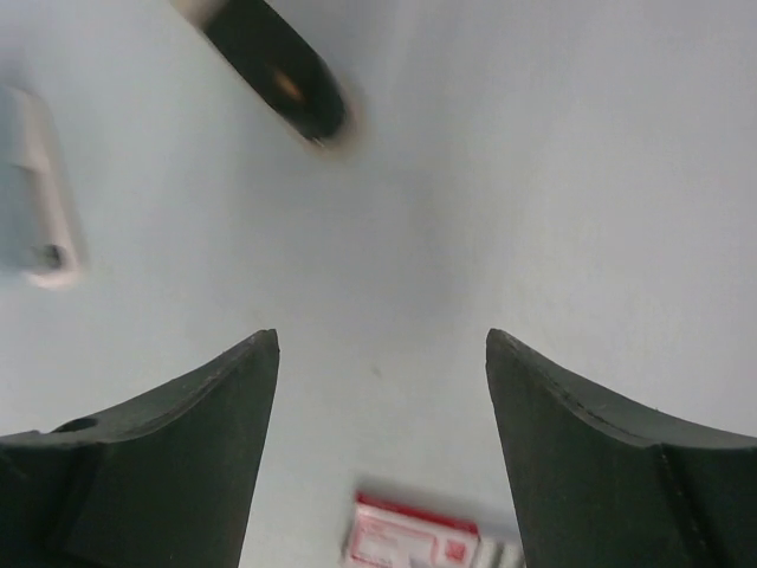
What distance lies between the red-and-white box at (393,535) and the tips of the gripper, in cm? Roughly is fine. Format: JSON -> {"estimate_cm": 15}
